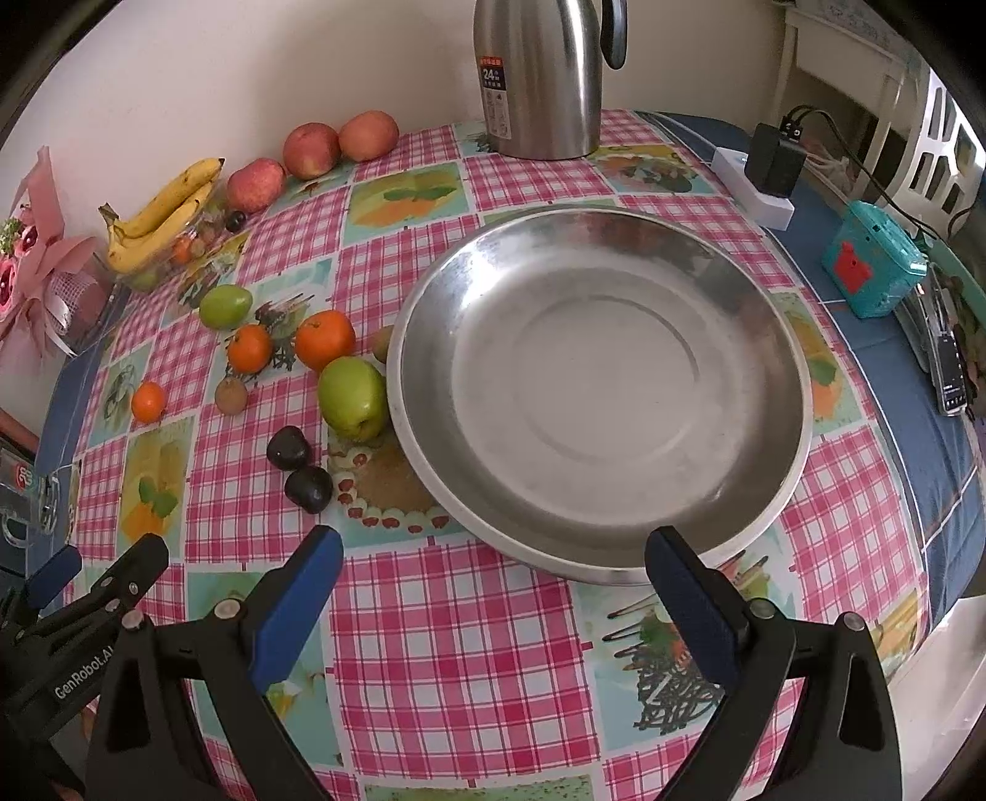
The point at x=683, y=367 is 0.0 inches above the work surface.
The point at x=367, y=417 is 0.9 inches above the work surface.
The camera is 7.0 inches above the work surface.
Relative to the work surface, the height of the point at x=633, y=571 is 1.2 inches.
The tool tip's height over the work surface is 1.8 inches.
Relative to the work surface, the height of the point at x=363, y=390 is 1.1 inches.
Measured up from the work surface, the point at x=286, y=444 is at 0.6 inches.
